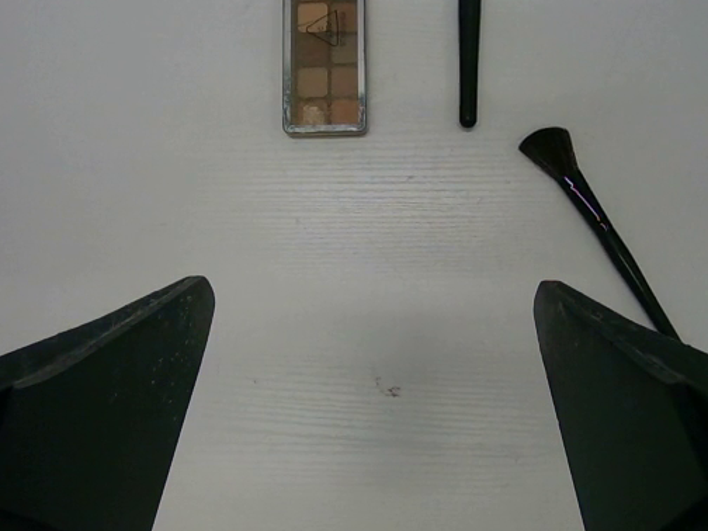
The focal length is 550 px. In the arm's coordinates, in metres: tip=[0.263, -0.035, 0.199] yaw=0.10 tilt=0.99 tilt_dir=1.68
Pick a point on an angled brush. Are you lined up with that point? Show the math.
Angled brush: pixel (596, 225)
Going straight down, the gripper lands at: (388, 286)
Gap right in the image ≈ 0.123 m
Gap up in the image ≈ 0.037 m
Image right, in the arm's axes = (cos(yaw), sin(yaw)) = (cos(0.10), sin(0.10)) = (0.995, 0.100)
Image up, in the arm's axes = (-sin(yaw), cos(yaw)) = (-0.100, 0.995)
Move = gap right × image right + gap up × image up = 0.123 × (0.995, 0.100) + 0.037 × (-0.100, 0.995) = (0.119, 0.049) m
Goal = tip + move = (0.263, -0.035) + (0.119, 0.049) = (0.382, 0.014) m
Distance to move = √(0.119² + 0.049²) = 0.129 m
Lined up (within 0.02 m)? 0.129 ≥ 0.02, so no
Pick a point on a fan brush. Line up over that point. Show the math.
Fan brush: pixel (471, 7)
Going straight down, the gripper lands at: (388, 286)
Gap right in the image ≈ 0.050 m
Gap up in the image ≈ 0.170 m
Image right, in the arm's axes = (cos(yaw), sin(yaw)) = (cos(0.10), sin(0.10)) = (0.995, 0.100)
Image up, in the arm's axes = (-sin(yaw), cos(yaw)) = (-0.100, 0.995)
Move = gap right × image right + gap up × image up = 0.050 × (0.995, 0.100) + 0.170 × (-0.100, 0.995) = (0.033, 0.174) m
Goal = tip + move = (0.263, -0.035) + (0.033, 0.174) = (0.296, 0.139) m
Distance to move = √(0.033² + 0.174²) = 0.177 m
Already lined up (within 0.02 m)? 0.177 ≥ 0.02, so no
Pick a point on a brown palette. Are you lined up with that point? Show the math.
Brown palette: pixel (325, 33)
Going straight down, the gripper lands at: (388, 286)
Gap right in the image ≈ -0.040 m
Gap up in the image ≈ 0.156 m
Image right, in the arm's axes = (cos(yaw), sin(yaw)) = (cos(0.10), sin(0.10)) = (0.995, 0.100)
Image up, in the arm's axes = (-sin(yaw), cos(yaw)) = (-0.100, 0.995)
Move = gap right × image right + gap up × image up = -0.040 × (0.995, 0.100) + 0.156 × (-0.100, 0.995) = (-0.055, 0.151) m
Goal = tip + move = (0.263, -0.035) + (-0.055, 0.151) = (0.208, 0.116) m
Distance to move = √((-0.055)² + 0.151²) = 0.161 m
Lined up (within 0.02 m)? 0.161 ≥ 0.02, so no
